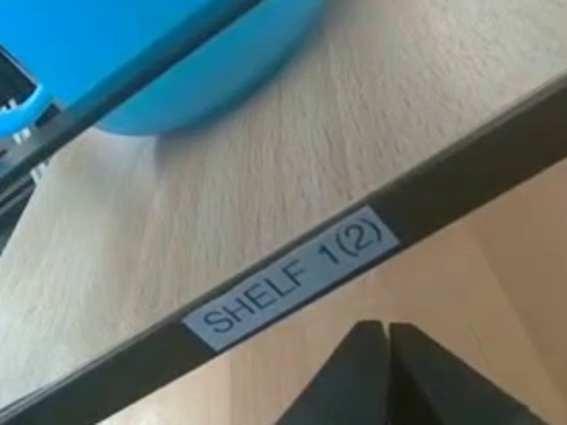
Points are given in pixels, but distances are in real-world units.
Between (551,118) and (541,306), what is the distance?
0.176 m

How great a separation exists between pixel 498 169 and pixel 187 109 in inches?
3.26

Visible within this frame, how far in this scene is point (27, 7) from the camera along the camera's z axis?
14.8cm

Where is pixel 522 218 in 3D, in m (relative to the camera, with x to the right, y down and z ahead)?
(0.107, 0.003, 0.291)

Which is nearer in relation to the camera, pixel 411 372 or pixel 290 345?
pixel 411 372

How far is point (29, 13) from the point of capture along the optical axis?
0.486 feet

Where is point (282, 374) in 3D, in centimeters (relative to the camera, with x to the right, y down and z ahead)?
(0.0, 7.7, 31.6)

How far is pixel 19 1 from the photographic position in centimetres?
14.7

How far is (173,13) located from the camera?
148 mm

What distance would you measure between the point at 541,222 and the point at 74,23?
210 mm

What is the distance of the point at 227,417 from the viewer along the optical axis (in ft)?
1.043

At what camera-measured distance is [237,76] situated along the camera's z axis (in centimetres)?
15.2

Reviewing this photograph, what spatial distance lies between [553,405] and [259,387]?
0.474 ft

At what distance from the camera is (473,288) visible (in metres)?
0.278

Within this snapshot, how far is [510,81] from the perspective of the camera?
96 millimetres

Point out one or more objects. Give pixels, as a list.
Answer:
- labelled frame bar (290, 290)
